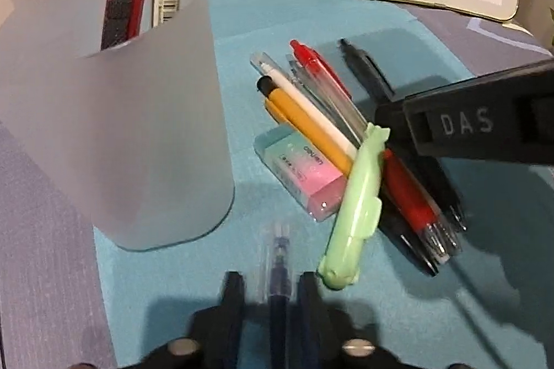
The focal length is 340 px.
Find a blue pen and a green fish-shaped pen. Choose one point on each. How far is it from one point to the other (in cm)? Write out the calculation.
Blue pen: at (278, 285), depth ≈ 13.0 cm
Green fish-shaped pen: at (360, 205), depth ≈ 12.8 cm
Gap across the image ≈ 4.5 cm
Depth gap = 13.0 - 12.8 = 0.2 cm
Distance = √(gap across the image² + depth gap²) = √(4.5² + 0.2²) = 4.5 cm
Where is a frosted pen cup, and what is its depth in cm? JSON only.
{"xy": [124, 125], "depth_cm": 7.7}
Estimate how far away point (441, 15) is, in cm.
24.1
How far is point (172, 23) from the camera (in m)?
0.065
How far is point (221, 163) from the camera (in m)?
0.122
